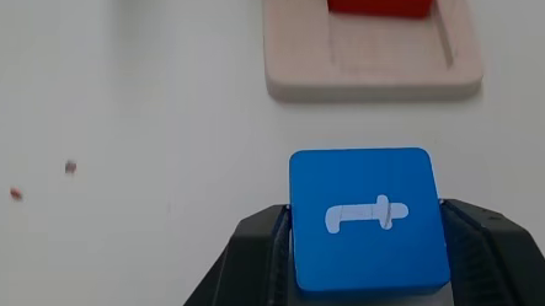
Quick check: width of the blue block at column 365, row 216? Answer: roughly 30 mm
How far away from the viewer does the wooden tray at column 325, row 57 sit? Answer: roughly 139 mm
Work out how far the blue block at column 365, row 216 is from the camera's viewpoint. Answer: roughly 96 mm
